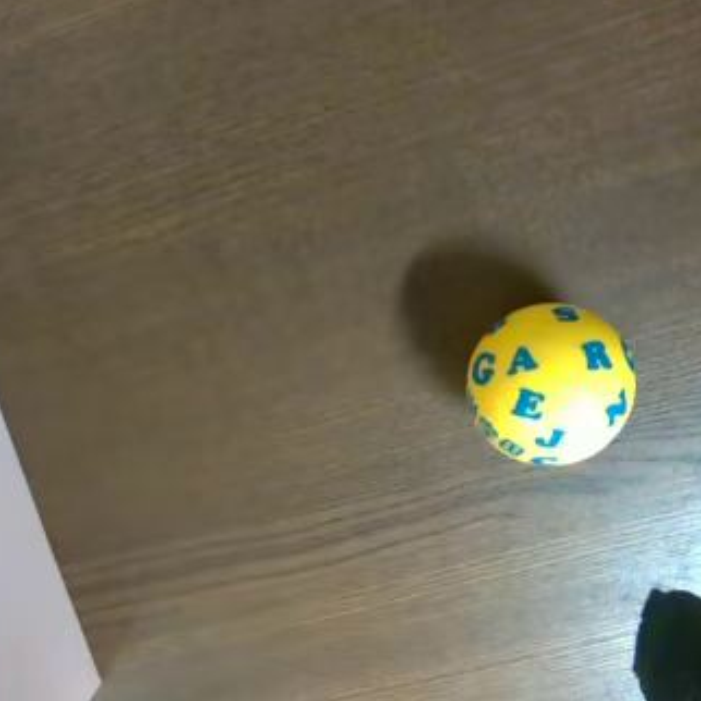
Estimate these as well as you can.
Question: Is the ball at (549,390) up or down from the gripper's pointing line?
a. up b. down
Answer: b

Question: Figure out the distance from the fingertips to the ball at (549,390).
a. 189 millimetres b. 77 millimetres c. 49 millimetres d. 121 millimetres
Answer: a

